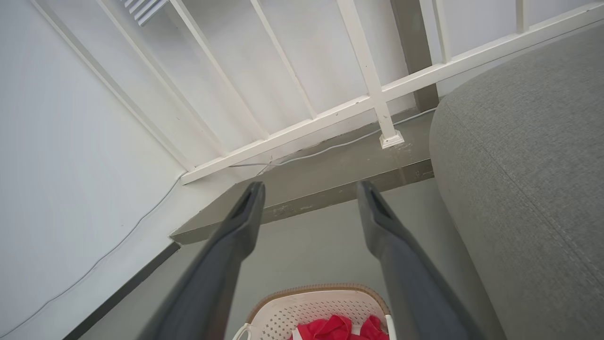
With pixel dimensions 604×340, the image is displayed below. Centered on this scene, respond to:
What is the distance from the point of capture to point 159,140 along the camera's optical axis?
867 mm

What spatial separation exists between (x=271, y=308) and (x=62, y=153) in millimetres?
868

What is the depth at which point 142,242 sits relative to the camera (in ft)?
3.145

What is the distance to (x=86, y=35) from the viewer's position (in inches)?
28.24

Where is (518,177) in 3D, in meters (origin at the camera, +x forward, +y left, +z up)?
(0.220, -0.214, -0.008)

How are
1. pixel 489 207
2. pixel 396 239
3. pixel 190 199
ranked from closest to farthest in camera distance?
1. pixel 396 239
2. pixel 489 207
3. pixel 190 199

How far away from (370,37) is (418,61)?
0.189 meters

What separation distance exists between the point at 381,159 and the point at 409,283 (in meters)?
0.702

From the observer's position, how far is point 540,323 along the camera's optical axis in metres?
0.182

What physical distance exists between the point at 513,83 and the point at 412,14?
0.555m

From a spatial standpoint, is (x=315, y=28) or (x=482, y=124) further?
(x=315, y=28)

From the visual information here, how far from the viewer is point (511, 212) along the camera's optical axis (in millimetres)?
218

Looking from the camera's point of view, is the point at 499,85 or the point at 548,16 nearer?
the point at 499,85

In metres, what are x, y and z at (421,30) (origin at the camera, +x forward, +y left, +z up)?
(0.724, -0.385, 0.445)

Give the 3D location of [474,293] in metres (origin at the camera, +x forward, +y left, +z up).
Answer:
(0.416, -0.322, -0.231)

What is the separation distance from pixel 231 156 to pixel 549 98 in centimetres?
84.1

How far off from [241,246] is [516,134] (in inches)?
12.28

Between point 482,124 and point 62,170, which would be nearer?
point 482,124

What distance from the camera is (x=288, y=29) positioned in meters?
0.828

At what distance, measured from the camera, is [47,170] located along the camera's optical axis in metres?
0.734

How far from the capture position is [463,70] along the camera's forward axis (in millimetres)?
609

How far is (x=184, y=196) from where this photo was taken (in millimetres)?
1010

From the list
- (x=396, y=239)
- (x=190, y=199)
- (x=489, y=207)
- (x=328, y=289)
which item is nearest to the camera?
(x=396, y=239)
